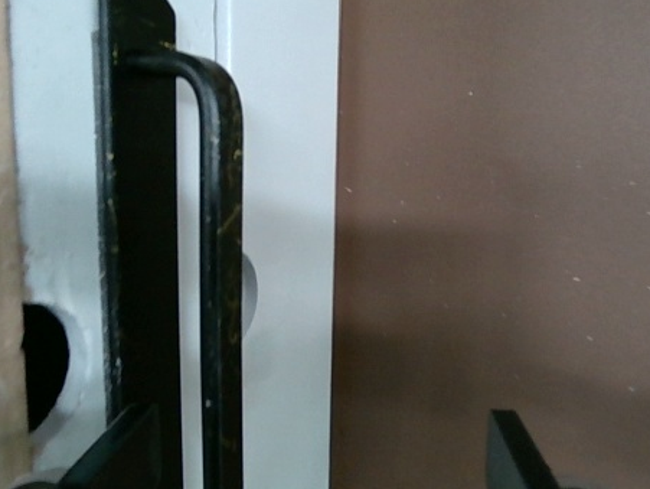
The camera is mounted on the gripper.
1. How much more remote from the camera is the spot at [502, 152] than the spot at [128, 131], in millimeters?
The spot at [502, 152] sits 115 millimetres further back.
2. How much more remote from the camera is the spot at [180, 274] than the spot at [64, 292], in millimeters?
The spot at [180, 274] sits 32 millimetres further back.
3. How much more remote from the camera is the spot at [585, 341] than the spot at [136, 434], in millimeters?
The spot at [585, 341] sits 131 millimetres further back.
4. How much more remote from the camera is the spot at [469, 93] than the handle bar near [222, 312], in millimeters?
The spot at [469, 93] sits 116 millimetres further back.
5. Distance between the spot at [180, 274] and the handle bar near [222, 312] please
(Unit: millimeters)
Just about 29 millimetres.
